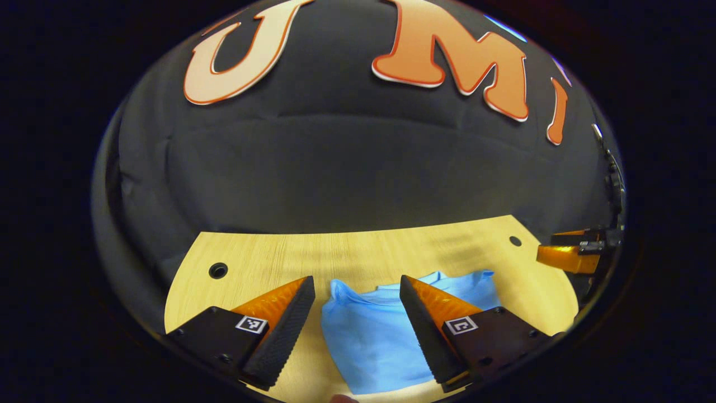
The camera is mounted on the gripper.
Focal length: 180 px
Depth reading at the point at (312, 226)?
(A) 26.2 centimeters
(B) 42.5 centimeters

B

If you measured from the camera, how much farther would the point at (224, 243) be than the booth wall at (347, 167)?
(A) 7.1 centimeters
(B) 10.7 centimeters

A

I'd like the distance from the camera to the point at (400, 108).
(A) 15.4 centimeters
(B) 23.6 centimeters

B

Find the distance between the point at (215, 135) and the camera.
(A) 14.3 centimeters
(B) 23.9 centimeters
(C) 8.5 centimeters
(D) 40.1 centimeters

B

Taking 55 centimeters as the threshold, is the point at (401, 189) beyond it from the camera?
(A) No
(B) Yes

A

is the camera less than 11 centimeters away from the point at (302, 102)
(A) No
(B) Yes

A

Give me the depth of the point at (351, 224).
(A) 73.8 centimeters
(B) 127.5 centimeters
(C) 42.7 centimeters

C

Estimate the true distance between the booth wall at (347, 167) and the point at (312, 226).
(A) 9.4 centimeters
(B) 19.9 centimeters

B

